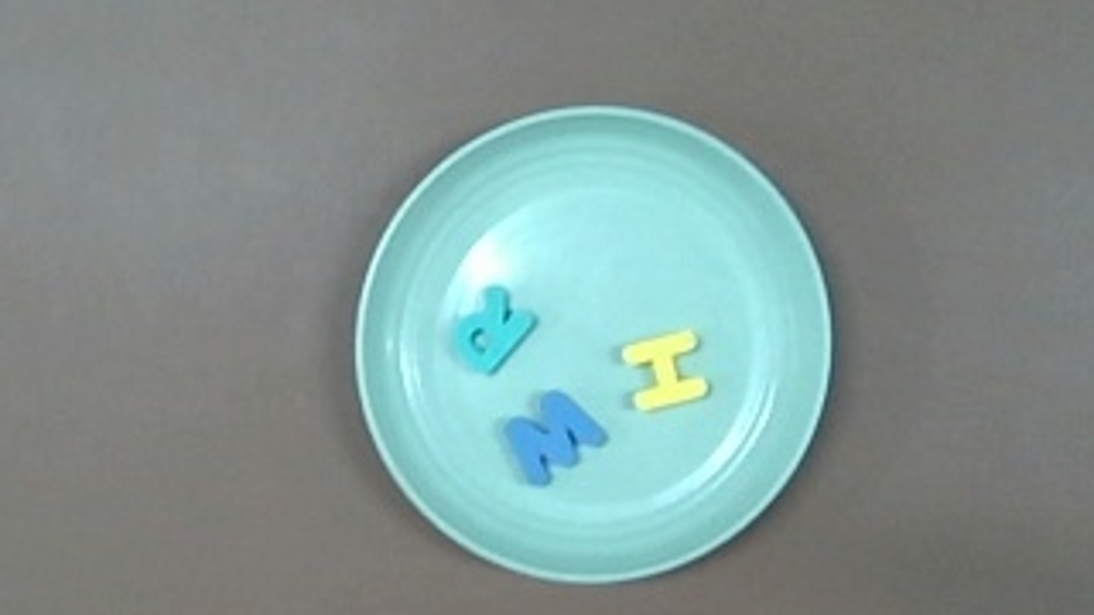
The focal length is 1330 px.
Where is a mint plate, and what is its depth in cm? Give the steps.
Pixel: (651, 234)
Edge pixels: (357, 345), (832, 345)
Size in pixels = 832 - 357 = 475 px
Actual size ≈ 20.0 cm
Depth = focal length * actual size / size in pixels = 1330 * 20.0 / 475 = 56.0 cm
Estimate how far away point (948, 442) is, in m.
0.579
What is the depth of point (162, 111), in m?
0.584
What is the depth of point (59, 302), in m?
0.599
